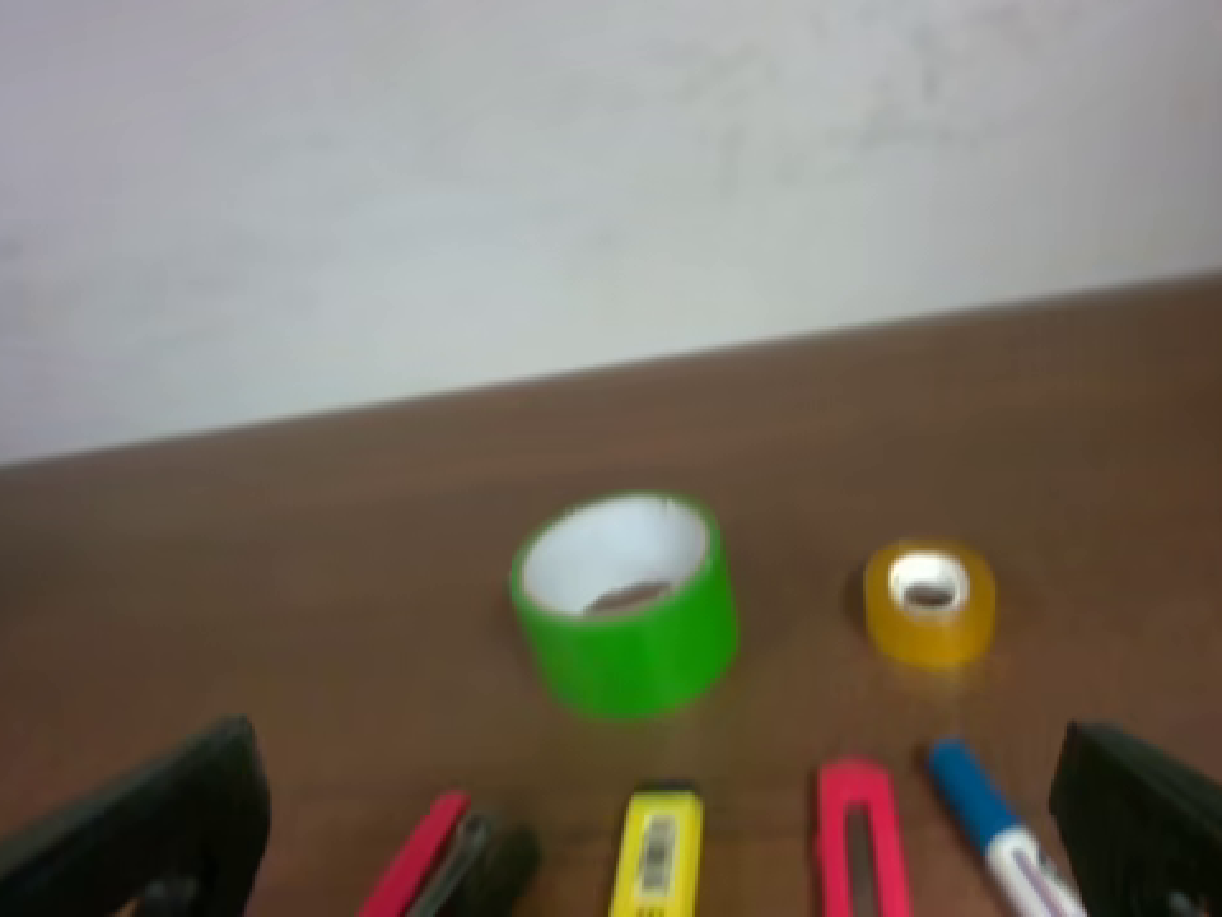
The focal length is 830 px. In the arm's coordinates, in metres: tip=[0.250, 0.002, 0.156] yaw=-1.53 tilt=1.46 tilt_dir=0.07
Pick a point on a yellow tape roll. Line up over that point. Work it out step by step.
Yellow tape roll: at (925, 584)
Spot straight below the gripper: below the picture
Offset right in the picture: about 0.076 m
Offset up in the picture: about 0.209 m
Picture right, in the arm's axes = (cos(yaw), sin(yaw)) = (cos(-1.53), sin(-1.53)) = (0.041, -0.999)
Picture up, in the arm's axes = (-sin(yaw), cos(yaw)) = (0.999, 0.041)
Move = offset right * picture right + offset up * picture up = 0.076 * (0.041, -0.999) + 0.209 * (0.999, 0.041) = (0.212, -0.067) m
Goal = tip + move = (0.250, 0.002) + (0.212, -0.067) = (0.462, -0.065) m
Distance to move = sqrt(0.212^2 + (-0.067)^2) = 0.222 m
Already lined up (within 0.02 m)? 0.222 >= 0.02, so no
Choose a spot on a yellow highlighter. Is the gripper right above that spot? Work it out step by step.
Yellow highlighter: at (665, 836)
Spot straight below the gripper: below the picture
Offset right in the picture: about -0.033 m
Offset up in the picture: about 0.099 m
Picture right, in the arm's axes = (cos(yaw), sin(yaw)) = (cos(-1.53), sin(-1.53)) = (0.041, -0.999)
Picture up, in the arm's axes = (-sin(yaw), cos(yaw)) = (0.999, 0.041)
Move = offset right * picture right + offset up * picture up = -0.033 * (0.041, -0.999) + 0.099 * (0.999, 0.041) = (0.098, 0.037) m
Goal = tip + move = (0.250, 0.002) + (0.098, 0.037) = (0.348, 0.039) m
Distance to move = sqrt(0.098^2 + 0.037^2) = 0.105 m
Lined up (within 0.02 m)? 0.105 >= 0.02, so no
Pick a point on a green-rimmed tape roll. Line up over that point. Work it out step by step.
Green-rimmed tape roll: at (619, 587)
Spot straight below the gripper: below the picture
Offset right in the picture: about -0.060 m
Offset up in the picture: about 0.245 m
Picture right, in the arm's axes = (cos(yaw), sin(yaw)) = (cos(-1.53), sin(-1.53)) = (0.041, -0.999)
Picture up, in the arm's axes = (-sin(yaw), cos(yaw)) = (0.999, 0.041)
Move = offset right * picture right + offset up * picture up = -0.060 * (0.041, -0.999) + 0.245 * (0.999, 0.041) = (0.242, 0.070) m
Goal = tip + move = (0.250, 0.002) + (0.242, 0.070) = (0.492, 0.072) m
Distance to move = sqrt(0.242^2 + 0.070^2) = 0.252 m
Already lined up (within 0.02 m)? 0.252 >= 0.02, so no
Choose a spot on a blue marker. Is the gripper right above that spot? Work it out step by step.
Blue marker: at (999, 849)
Spot straight below the gripper: below the picture
Offset right in the picture: about 0.067 m
Offset up in the picture: about 0.085 m
Picture right, in the arm's axes = (cos(yaw), sin(yaw)) = (cos(-1.53), sin(-1.53)) = (0.041, -0.999)
Picture up, in the arm's axes = (-sin(yaw), cos(yaw)) = (0.999, 0.041)
Move = offset right * picture right + offset up * picture up = 0.067 * (0.041, -0.999) + 0.085 * (0.999, 0.041) = (0.088, -0.063) m
Goal = tip + move = (0.250, 0.002) + (0.088, -0.063) = (0.338, -0.061) m
Distance to move = sqrt(0.088^2 + (-0.063)^2) = 0.108 m
Lined up (within 0.02 m)? 0.108 >= 0.02, so no
